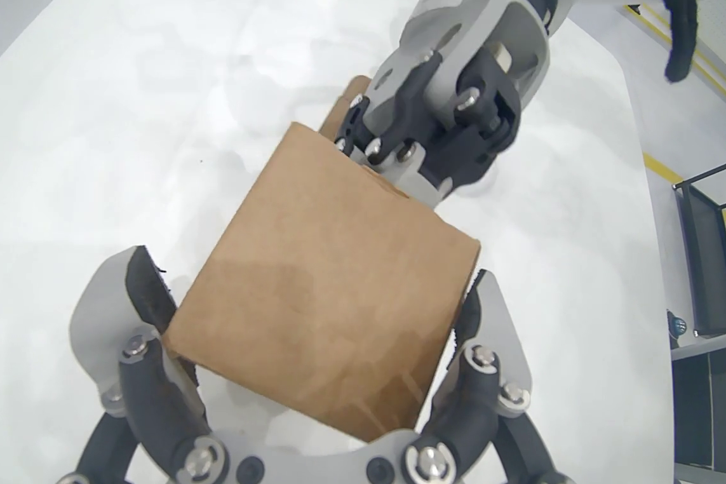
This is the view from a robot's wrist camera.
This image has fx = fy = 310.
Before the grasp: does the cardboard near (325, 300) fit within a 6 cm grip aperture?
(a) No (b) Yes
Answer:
a
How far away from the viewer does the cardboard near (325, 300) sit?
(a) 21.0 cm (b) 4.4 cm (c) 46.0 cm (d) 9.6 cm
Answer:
d
